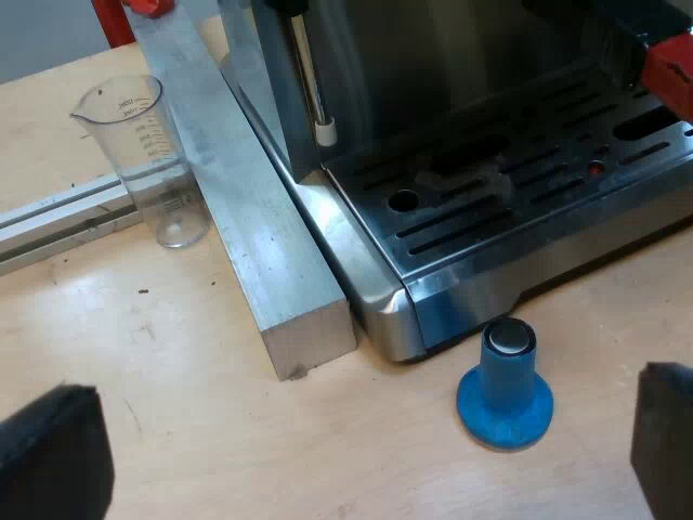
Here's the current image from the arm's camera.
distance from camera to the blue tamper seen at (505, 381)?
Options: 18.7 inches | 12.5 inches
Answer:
12.5 inches
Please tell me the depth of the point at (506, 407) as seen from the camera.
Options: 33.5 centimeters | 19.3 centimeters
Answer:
33.5 centimeters
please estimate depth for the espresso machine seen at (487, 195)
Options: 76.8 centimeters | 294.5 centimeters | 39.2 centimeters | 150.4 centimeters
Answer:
39.2 centimeters
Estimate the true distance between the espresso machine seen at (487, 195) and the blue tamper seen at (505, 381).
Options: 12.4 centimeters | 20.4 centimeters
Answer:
12.4 centimeters
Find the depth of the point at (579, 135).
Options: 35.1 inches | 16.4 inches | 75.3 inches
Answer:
16.4 inches
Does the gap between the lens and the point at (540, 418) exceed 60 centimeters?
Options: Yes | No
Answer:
No
